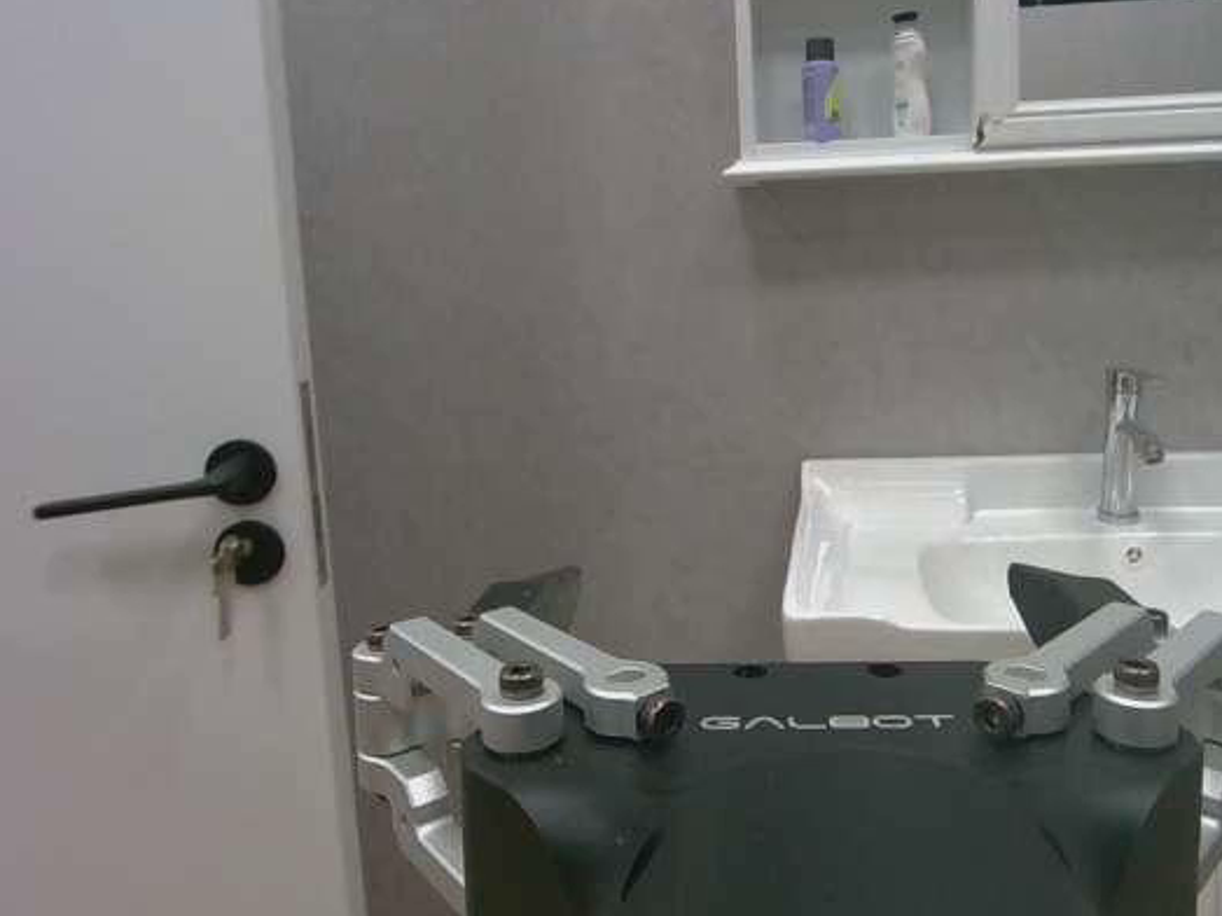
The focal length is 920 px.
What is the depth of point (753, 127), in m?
1.080
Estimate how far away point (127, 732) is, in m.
0.802
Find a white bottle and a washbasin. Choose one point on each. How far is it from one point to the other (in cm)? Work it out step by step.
White bottle: pixel (910, 50), depth ≈ 105.4 cm
Washbasin: pixel (903, 545), depth ≈ 105.2 cm
Difference across the image ≈ 57.2 cm
Depth difference = 105.4 - 105.2 = 0.2 cm
Straight-line distance = √(difference across the image² + depth difference²) = √(57.2² + 0.2²) = 57.2 cm
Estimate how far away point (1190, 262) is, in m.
1.126
